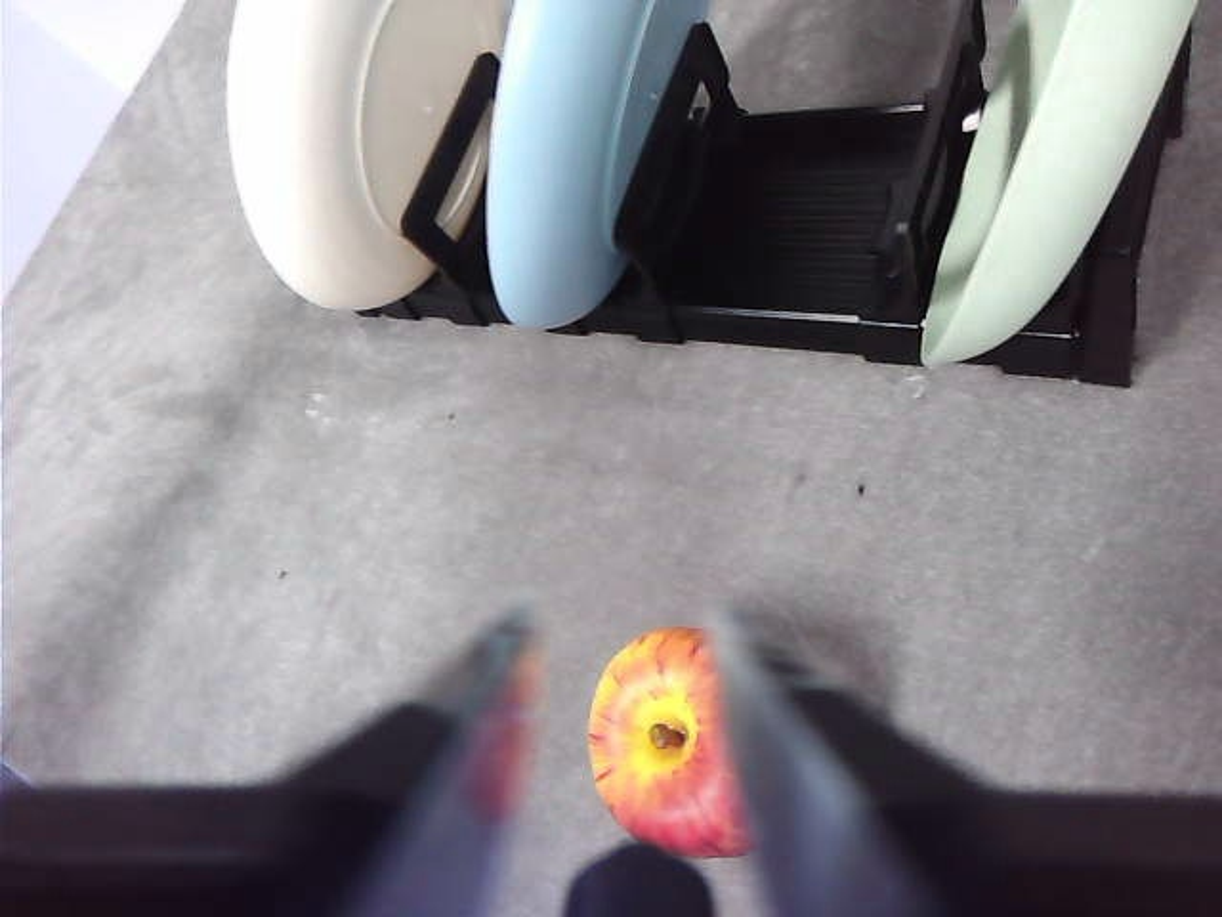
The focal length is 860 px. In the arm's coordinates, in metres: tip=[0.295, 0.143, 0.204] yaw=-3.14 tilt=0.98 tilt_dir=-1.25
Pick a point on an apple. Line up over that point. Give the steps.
Apple: at (663, 742)
Where the gripper would land: (866, 811)
Gap right in the picture ≈ -0.046 m
Gap up in the picture ≈ 0.013 m
Picture right, in the arm's axes = (cos(yaw), sin(yaw)) = (cos(-3.14), sin(-3.14)) = (-1.000, -0.002)
Picture up, in the arm's axes = (-sin(yaw), cos(yaw)) = (0.002, -1.000)
Move = gap right * picture right + gap up * picture up = -0.046 * (-1.000, -0.002) + 0.013 * (0.002, -1.000) = (0.046, -0.013) m
Goal = tip + move = (0.295, 0.143) + (0.046, -0.013) = (0.341, 0.130) m
Length of the move = sqrt(0.046^2 + (-0.013)^2) = 0.048 m
Lined up to begin with (within 0.02 m)? 0.048 >= 0.02, so no
